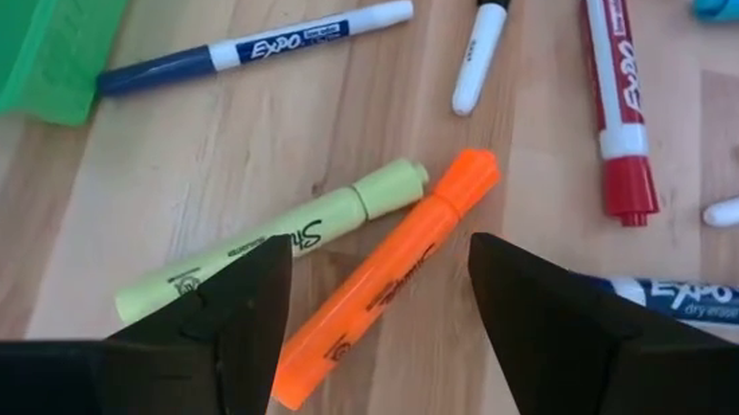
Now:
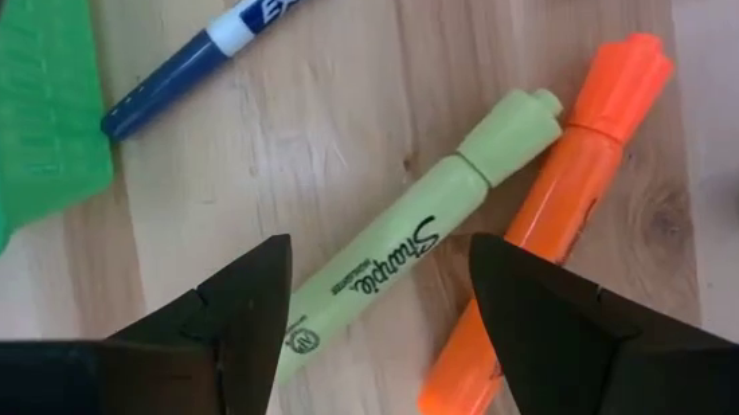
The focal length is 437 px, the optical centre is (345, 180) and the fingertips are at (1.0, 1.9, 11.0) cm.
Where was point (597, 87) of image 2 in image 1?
[453, 174]
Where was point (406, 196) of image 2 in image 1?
[307, 205]
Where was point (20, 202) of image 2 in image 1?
[30, 90]
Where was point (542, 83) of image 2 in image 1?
[421, 162]
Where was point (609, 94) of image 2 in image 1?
[458, 180]
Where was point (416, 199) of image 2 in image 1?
[313, 210]
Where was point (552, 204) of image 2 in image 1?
[405, 239]
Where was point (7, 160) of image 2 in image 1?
[38, 60]
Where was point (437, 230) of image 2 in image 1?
[321, 232]
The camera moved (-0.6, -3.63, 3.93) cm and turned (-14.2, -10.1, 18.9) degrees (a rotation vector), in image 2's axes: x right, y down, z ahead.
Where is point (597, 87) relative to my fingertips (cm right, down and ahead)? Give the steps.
Same point in image 1: (453, 174)
Lens distortion: small
Corrected for the turn = (453, 174) rotated by (14.2, 10.1, -18.9) degrees = (518, 8)
Shift in x = 518 - 597 = -79 px
Pixels from centre = 518 - 345 = 173 px
Depth = (focal length * move right - pixels from centre * move ahead) / shift = (437 * (-0.6) - 173 * 3.93) / (-79) = (-262.2 - 679.89) / (-79) = -942.09 / (-79) = 11.9 cm
Right of the camera = (x - centre x) * depth / focal length = (597 - 345) * 11.9 / 437 = 6.9 cm
Down from the camera = (y - centre y) * depth / focal length = (87 - 180) * 11.9 / 437 = -2.5 cm
Offset = (right, down, depth) - fingertips = (6.9, -2.5, 11.9) - (1.0, 1.9, 11.0) = (5.9, -4.4, 0.9) cm
Between the fingers? no
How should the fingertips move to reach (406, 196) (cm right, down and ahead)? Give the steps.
Same point in image 1: (307, 205)
Lens distortion: small
Corrected for the turn = (307, 205) rotated by (14.2, 10.1, -18.9) degrees = (375, 96)
Shift in y = 96 - 196 = -100 px
Pixels from centre = 96 - 180 = -84 px
Depth = (focal length * move down - pixels from centre * move ahead) / shift = (437 * (-3.63) - (-84) * 3.93) / (-100) = (-1586.31 - (-330.12)) / (-100) = -1256.19 / (-100) = 12.6 cm
Right of the camera = (x - centre x) * depth / focal length = (406 - 345) * 12.6 / 437 = 1.8 cm
Down from the camera = (y - centre y) * depth / focal length = (196 - 180) * 12.6 / 437 = 0.5 cm
Offset = (right, down, depth) - fingertips = (1.8, 0.5, 12.6) - (1.0, 1.9, 11.0) = (0.8, -1.4, 1.6) cm
Between the fingers? no
